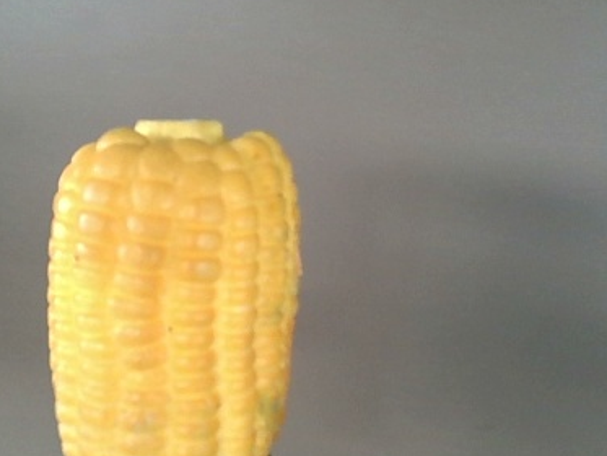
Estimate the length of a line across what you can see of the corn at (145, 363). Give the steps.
True span ≈ 4.4 cm
Edge pixels: (51, 363), (288, 363)
Span in pixels = 288 − 51 = 237 px
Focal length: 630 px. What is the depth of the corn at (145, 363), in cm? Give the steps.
Distance = focal length × true span / span in pixels = 630 × 4.4 / 237 = 11.7 cm
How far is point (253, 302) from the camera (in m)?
0.11
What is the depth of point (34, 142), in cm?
41.0
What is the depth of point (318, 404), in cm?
42.4
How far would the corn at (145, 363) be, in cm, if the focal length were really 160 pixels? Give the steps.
Distance = focal length × true span / span in pixels = 160 × 4.4 / 237 = 3.0 cm
